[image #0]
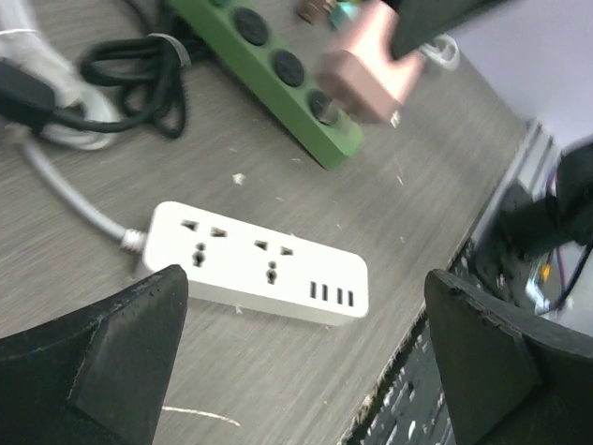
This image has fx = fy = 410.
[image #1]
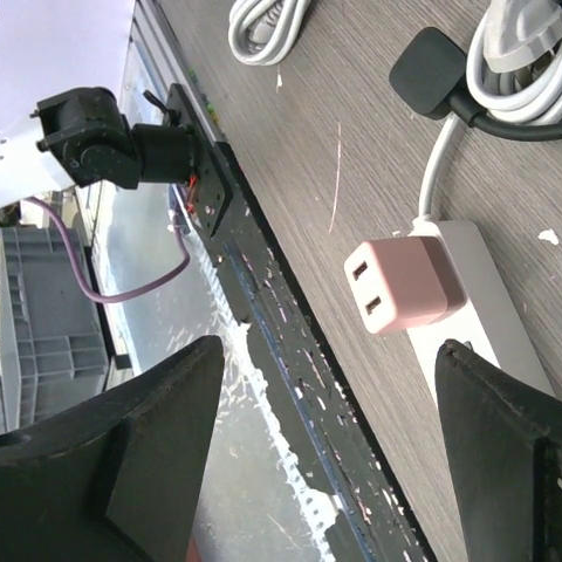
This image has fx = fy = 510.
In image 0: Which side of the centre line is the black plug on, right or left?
left
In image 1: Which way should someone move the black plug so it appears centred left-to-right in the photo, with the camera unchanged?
left
